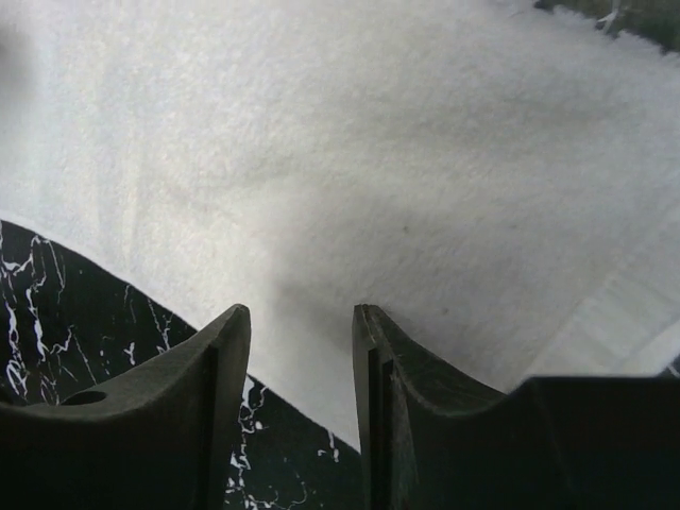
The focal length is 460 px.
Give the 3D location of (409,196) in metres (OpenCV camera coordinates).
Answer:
(0.021, -0.018, 0.140)

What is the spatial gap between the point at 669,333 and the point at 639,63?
0.068 meters

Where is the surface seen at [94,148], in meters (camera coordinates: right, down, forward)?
(-0.109, -0.047, 0.199)

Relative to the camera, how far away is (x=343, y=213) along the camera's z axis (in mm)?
153

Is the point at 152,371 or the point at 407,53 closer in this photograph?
the point at 152,371

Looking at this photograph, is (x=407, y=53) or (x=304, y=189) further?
(x=304, y=189)

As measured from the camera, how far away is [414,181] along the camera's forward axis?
0.139 metres

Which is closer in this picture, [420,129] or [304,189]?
[420,129]

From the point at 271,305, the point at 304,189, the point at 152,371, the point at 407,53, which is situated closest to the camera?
the point at 152,371

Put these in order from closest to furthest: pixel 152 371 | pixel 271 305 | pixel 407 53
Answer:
pixel 152 371 → pixel 407 53 → pixel 271 305

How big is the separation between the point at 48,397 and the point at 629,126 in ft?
1.279

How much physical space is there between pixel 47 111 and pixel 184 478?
0.667 feet

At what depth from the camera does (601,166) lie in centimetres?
11.6

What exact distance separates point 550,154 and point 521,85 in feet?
0.063

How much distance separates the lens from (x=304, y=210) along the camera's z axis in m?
0.161

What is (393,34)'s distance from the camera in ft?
0.416

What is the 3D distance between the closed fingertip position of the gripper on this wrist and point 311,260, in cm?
2.4

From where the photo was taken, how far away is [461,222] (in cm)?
13.5

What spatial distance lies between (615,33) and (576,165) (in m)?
0.031

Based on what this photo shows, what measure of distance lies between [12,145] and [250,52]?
16.9cm

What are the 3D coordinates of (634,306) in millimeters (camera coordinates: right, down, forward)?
(77, 14, 122)

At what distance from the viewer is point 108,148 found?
0.194 m

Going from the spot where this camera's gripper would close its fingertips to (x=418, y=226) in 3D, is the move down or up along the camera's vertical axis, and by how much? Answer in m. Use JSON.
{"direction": "up", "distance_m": 0.027}

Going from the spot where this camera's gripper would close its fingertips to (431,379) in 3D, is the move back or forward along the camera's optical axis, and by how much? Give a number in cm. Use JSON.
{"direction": "back", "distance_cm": 6.5}

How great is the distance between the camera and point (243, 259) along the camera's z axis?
0.180 meters

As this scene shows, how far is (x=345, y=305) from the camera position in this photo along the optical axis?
16.5 centimetres

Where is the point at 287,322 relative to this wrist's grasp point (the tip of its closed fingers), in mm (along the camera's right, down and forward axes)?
(-8, 8, 34)
